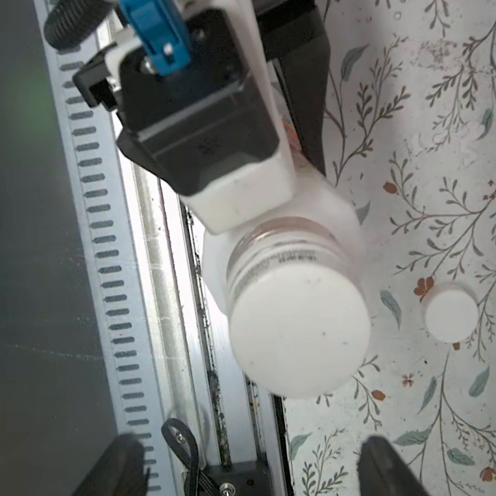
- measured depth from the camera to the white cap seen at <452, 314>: 32.4 cm
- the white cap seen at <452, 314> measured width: 4.1 cm
